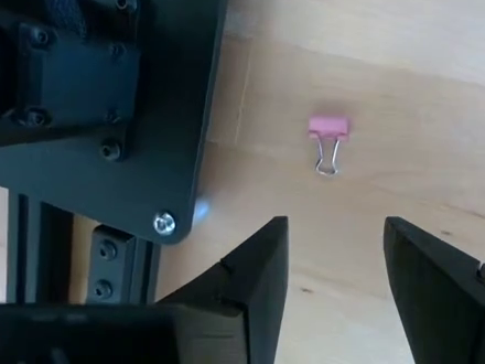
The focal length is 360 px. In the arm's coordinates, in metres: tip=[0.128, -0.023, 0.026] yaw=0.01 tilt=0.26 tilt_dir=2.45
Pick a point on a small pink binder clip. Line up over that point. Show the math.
Small pink binder clip: at (329, 127)
Spot straight below the gripper: (337, 200)
Offset right in the image: about -0.004 m
Offset up in the image: about 0.029 m
Image right, in the arm's axes = (cos(yaw), sin(yaw)) = (cos(0.01), sin(0.01)) = (1.000, 0.010)
Image up, in the arm's axes = (-sin(yaw), cos(yaw)) = (-0.010, 1.000)
Move = offset right * image right + offset up * image up = -0.004 * (1.000, 0.010) + 0.029 * (-0.010, 1.000) = (-0.004, 0.029) m
New position = tip + move = (0.128, -0.023) + (-0.004, 0.029) = (0.124, 0.006) m
Distance to move = sqrt((-0.004)^2 + 0.029^2) = 0.029 m
Lined up to begin with (within 0.02 m)? 0.029 >= 0.02, so no
